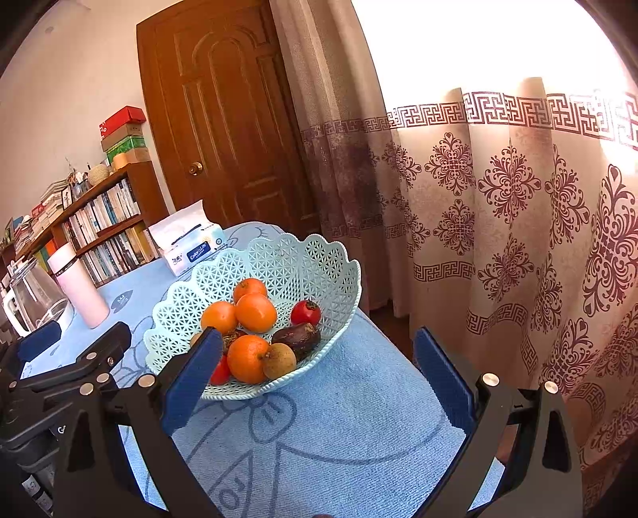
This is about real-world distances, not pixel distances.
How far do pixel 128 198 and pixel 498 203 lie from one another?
1444mm

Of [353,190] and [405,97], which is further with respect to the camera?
[353,190]

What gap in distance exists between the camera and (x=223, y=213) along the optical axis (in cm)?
127.1

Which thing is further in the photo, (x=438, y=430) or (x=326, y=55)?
(x=326, y=55)

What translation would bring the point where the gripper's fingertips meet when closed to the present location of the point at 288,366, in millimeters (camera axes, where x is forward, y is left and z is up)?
(28, 20, -36)

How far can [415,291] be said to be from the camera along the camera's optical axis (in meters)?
0.664

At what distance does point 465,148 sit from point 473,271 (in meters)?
0.272

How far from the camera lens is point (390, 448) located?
11.4 cm

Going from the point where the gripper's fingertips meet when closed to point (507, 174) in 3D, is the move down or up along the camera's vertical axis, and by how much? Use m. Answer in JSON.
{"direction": "up", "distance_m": 0.164}

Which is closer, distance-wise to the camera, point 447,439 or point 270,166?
point 447,439

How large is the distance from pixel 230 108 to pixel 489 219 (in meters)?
1.251

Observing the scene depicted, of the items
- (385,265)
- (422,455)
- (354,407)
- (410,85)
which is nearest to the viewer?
(422,455)

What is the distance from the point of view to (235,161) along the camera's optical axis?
1166mm

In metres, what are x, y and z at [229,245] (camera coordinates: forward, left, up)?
(0.458, 0.171, 0.031)

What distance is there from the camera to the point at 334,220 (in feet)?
3.157

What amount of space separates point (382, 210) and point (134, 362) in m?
0.851

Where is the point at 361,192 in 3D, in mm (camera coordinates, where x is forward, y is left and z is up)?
(868, -165, 252)

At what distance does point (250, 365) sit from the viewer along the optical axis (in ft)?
0.548

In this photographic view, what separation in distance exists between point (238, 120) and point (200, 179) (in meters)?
0.371

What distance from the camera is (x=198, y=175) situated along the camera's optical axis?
115.4 cm

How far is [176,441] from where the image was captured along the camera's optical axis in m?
0.136

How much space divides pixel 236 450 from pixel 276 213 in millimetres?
1266

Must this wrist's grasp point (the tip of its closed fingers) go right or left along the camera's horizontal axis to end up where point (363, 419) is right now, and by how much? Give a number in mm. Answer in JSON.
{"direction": "right", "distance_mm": 30}

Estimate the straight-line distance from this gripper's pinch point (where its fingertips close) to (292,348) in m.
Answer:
0.062

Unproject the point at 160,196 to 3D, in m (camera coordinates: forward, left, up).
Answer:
(1.132, 0.865, 0.359)

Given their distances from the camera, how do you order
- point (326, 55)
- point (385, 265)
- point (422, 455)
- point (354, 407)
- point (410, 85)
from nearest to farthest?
point (422, 455) → point (354, 407) → point (410, 85) → point (326, 55) → point (385, 265)

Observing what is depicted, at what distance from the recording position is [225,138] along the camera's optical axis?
110.0 cm
